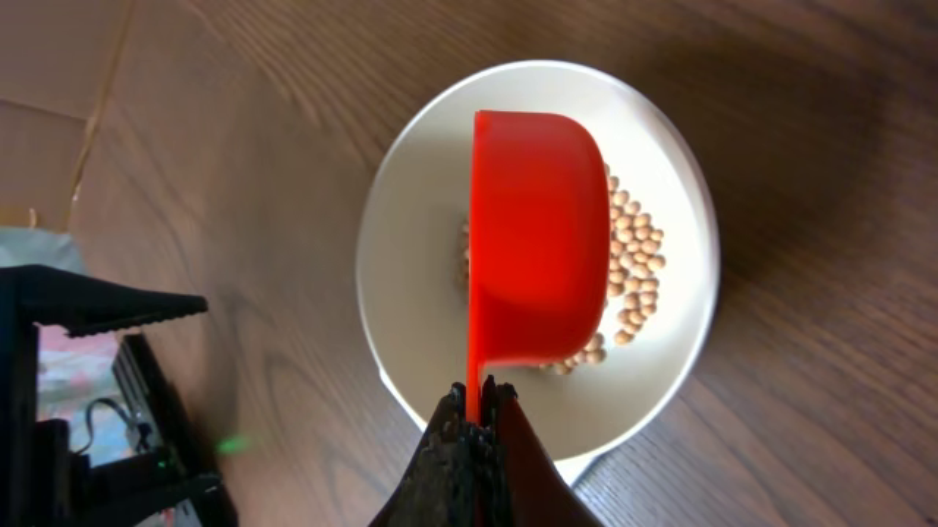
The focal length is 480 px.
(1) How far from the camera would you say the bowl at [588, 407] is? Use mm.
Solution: Its depth is about 210 millimetres.
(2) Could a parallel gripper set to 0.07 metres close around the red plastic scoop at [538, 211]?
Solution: Yep
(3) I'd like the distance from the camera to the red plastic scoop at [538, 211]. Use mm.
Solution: About 93 millimetres from the camera.
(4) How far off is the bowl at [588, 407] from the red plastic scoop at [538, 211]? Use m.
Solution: My estimate is 0.145 metres.
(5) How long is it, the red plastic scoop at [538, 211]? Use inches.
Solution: around 2.1 inches
